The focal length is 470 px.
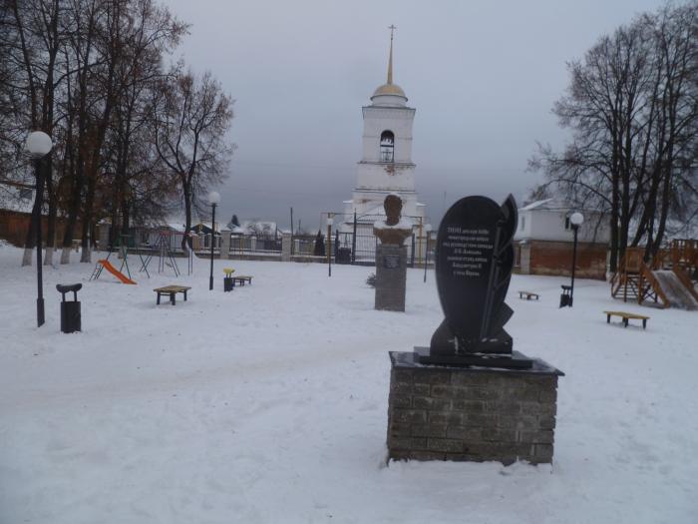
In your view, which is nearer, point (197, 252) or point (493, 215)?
point (493, 215)

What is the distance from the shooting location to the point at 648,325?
12.4 metres

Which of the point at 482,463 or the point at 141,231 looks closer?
the point at 482,463

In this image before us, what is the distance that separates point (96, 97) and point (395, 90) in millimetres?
25968

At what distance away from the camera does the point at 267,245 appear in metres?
38.3

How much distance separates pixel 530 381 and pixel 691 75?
2500 centimetres

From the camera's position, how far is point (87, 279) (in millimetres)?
14922

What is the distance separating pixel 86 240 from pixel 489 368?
20009 mm

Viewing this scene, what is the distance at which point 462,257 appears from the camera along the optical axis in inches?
162

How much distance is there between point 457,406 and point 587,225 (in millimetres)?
29102

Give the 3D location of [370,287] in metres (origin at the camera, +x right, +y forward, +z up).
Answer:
(0.81, 17.80, -0.98)

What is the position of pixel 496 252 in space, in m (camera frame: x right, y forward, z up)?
(1.27, 4.07, 0.09)

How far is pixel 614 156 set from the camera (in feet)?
82.0

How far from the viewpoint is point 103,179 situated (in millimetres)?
19594

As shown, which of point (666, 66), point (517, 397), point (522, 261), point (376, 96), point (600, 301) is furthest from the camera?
point (376, 96)

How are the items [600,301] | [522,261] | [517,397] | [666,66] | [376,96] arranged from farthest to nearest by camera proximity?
[376,96]
[522,261]
[666,66]
[600,301]
[517,397]

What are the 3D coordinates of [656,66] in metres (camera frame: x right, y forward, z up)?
(15.44, 23.73, 9.81)

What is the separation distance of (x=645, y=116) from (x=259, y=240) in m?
25.9

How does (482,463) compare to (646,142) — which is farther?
(646,142)

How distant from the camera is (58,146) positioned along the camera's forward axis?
664 inches

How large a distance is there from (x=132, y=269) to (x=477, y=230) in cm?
1806

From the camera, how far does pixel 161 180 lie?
20.8 metres

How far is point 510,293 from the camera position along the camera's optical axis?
19.6 m
